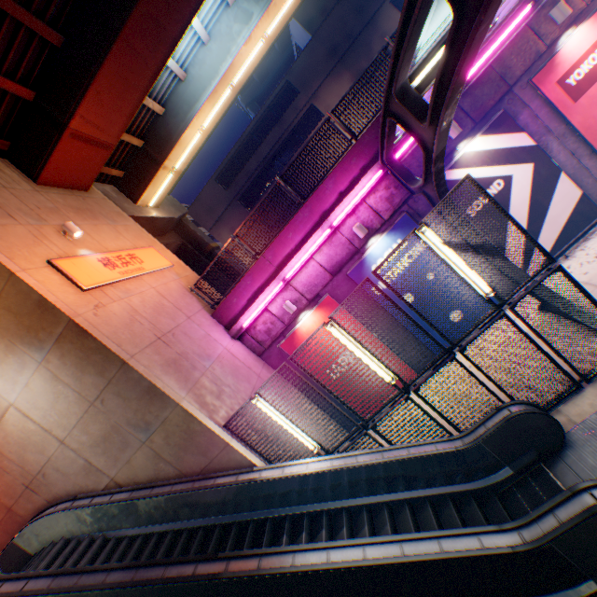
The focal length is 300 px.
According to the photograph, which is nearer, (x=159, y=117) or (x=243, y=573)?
(x=243, y=573)

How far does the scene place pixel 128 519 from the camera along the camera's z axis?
23.5ft

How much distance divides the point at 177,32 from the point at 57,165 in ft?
19.0

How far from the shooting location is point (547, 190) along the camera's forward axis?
8.79 metres

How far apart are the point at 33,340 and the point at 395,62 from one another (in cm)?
894

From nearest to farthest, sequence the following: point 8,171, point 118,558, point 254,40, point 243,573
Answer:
point 243,573, point 118,558, point 8,171, point 254,40

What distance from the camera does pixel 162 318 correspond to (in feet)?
28.8

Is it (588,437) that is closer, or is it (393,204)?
(588,437)

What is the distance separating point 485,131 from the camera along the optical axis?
8562 mm

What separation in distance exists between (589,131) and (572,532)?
1000 cm

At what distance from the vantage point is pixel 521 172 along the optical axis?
873 centimetres

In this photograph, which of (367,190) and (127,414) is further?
(367,190)

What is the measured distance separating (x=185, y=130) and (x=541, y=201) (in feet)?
46.8

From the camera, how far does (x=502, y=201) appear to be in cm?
897

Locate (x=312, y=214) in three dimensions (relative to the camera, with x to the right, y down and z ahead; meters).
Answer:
(0.47, -2.74, 9.69)

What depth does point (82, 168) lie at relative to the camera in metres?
10.5

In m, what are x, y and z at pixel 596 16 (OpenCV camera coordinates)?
(7.72, -7.31, 7.73)

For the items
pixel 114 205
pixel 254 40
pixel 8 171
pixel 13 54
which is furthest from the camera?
pixel 254 40

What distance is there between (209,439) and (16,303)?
5256 mm

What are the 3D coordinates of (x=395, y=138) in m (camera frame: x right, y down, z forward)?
(2.92, -4.80, 8.95)

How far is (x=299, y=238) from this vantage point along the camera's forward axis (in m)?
9.91

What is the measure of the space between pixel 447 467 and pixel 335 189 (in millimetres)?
7882

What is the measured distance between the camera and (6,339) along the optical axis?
6840 millimetres
